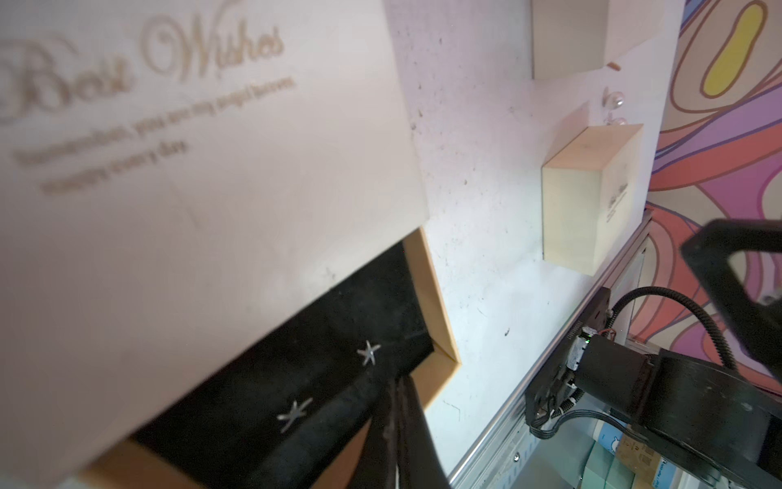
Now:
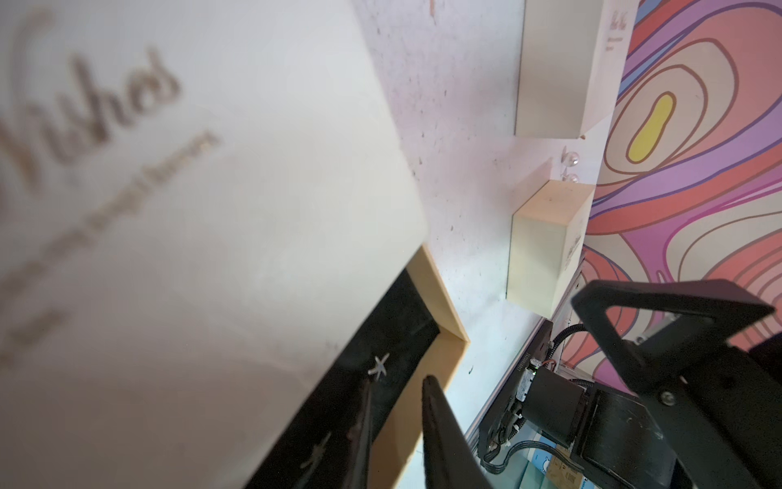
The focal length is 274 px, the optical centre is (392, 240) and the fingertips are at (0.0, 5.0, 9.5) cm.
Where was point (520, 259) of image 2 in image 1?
[555, 215]
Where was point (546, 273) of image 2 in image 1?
[585, 227]
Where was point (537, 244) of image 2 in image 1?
[571, 195]
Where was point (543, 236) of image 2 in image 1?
[576, 186]
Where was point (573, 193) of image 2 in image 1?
[613, 135]
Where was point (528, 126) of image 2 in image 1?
[545, 67]
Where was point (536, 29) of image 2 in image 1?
out of view
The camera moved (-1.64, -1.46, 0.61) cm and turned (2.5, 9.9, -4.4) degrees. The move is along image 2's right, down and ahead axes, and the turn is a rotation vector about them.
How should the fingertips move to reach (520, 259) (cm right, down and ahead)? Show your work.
Match in image 1: (555, 215)
Lens distortion: small
Without the rotation = (555, 215) rotated by (-2.5, -9.9, 4.4) degrees = (497, 238)
Shift in x = 497 - 520 = -23 px
Pixels from centre = 497 - 392 = 105 px
Depth = (focal length × move right - pixels from centre × move ahead) / shift = (274 × (-1.64) - 105 × 0.61) / (-23) = (-449.36 - 64.05) / (-23) = -513.41 / (-23) = 22.3 cm
Right of the camera = (x - centre x) × depth / focal length = (520 - 392) × 22.3 / 274 = 10.4 cm
Down from the camera = (y - centre y) × depth / focal length = (259 - 240) × 22.3 / 274 = 1.5 cm
Offset = (right, down, depth) - fingertips = (10.4, 1.5, 22.3) - (0.0, 5.0, 9.5) = (10.4, -3.5, 12.8) cm
If I closed now, would that point be between the fingertips? no
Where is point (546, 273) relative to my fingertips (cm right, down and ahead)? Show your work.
Match in image 1: (585, 227)
Lens distortion: small
Without the rotation = (585, 227) rotated by (-2.5, -9.9, 4.4) degrees = (521, 251)
Shift in x = 521 - 546 = -25 px
Pixels from centre = 521 - 392 = 129 px
Depth = (focal length × move right - pixels from centre × move ahead) / shift = (274 × (-1.64) - 129 × 0.61) / (-25) = (-449.36 - 78.69) / (-25) = -528.05 / (-25) = 21.1 cm
Right of the camera = (x - centre x) × depth / focal length = (546 - 392) × 21.1 / 274 = 11.9 cm
Down from the camera = (y - centre y) × depth / focal length = (273 - 240) × 21.1 / 274 = 2.5 cm
Offset = (right, down, depth) - fingertips = (11.9, 2.5, 21.1) - (0.0, 5.0, 9.5) = (11.9, -2.5, 11.6) cm
If I closed now, would that point be between the fingertips? no
